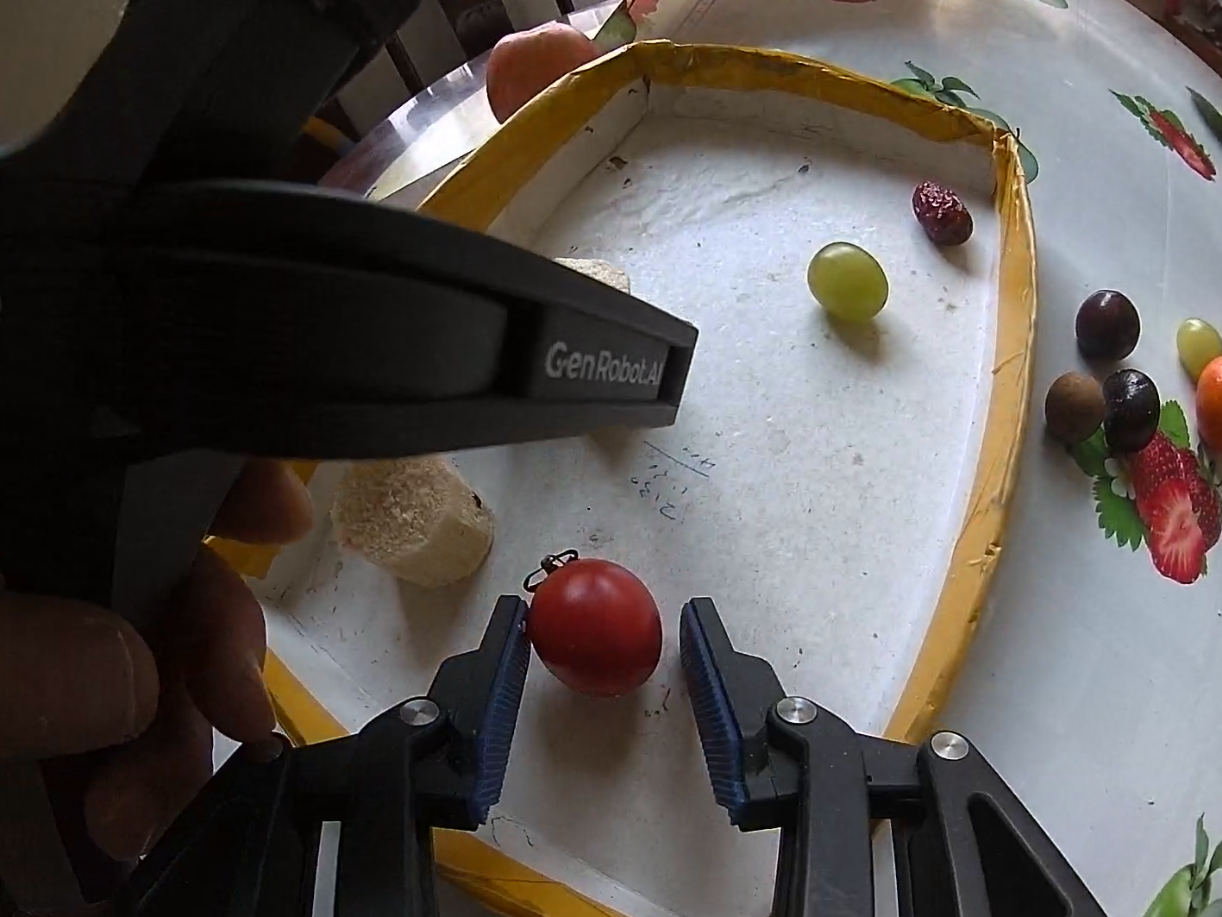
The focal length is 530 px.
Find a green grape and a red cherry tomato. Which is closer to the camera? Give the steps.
Green grape: at (848, 280), depth: about 14.2 cm
Red cherry tomato: at (597, 627), depth: about 10.8 cm
Compare the depths: 10.8 < 14.2
Answer: red cherry tomato
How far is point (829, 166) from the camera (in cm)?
18.8
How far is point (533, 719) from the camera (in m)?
0.129
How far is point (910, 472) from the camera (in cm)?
13.0
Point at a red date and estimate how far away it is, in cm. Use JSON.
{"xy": [943, 213], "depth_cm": 14.5}
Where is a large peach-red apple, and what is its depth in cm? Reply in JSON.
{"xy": [538, 66], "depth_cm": 21.2}
